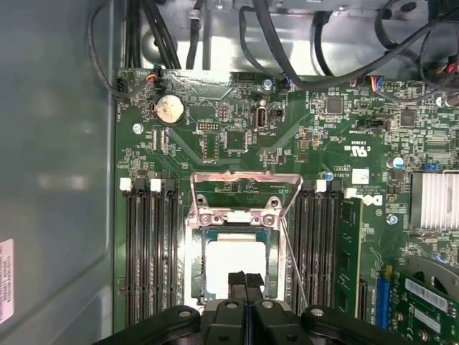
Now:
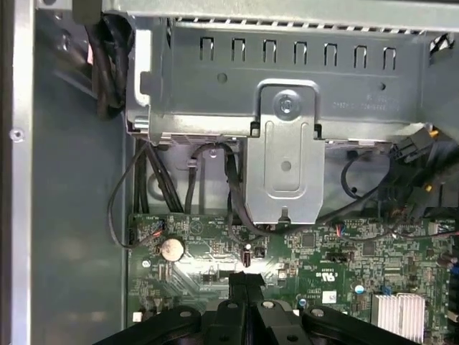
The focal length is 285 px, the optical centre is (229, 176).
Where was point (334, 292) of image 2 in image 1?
[366, 170]
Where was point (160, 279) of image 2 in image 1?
[154, 149]
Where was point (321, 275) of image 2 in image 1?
[351, 149]
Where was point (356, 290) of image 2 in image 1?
[395, 163]
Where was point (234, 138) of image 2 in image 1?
out of view
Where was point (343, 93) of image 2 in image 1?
out of view
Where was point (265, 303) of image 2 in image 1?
on the gripper
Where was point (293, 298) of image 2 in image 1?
[317, 176]
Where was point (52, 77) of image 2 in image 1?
out of view
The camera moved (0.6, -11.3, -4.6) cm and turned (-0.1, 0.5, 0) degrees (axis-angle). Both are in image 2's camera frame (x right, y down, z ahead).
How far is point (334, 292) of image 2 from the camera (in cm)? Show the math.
In image 1: (366, 170)
Lens distortion: small
Without the rotation = (366, 170) rotated by (0.1, -0.5, 0) degrees = (363, 170)
Shift in y = 170 − 292 = -122 px
Pixels from centre = 170 − 176 = -6 px
Depth = (focal length × move down − pixels from centre × move ahead) / shift = (285 × (-11.3) − (-6) × (-4.6)) / (-122) = (-3220.5 − 27.6) / (-122) = -3248.1 / (-122) = 26.6 cm
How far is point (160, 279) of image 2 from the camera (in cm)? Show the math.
In image 1: (154, 149)
Lens distortion: small
Without the rotation = (154, 149) rotated by (0.1, -0.5, 0) degrees = (151, 148)
Shift in y = 148 − 279 = -131 px
Pixels from centre = 148 − 176 = -28 px
Depth = (focal length × move down − pixels from centre × move ahead) / shift = (285 × (-11.3) − (-28) × (-4.6)) / (-131) = (-3220.5 − 128.8) / (-131) = -3349.3 / (-131) = 25.6 cm
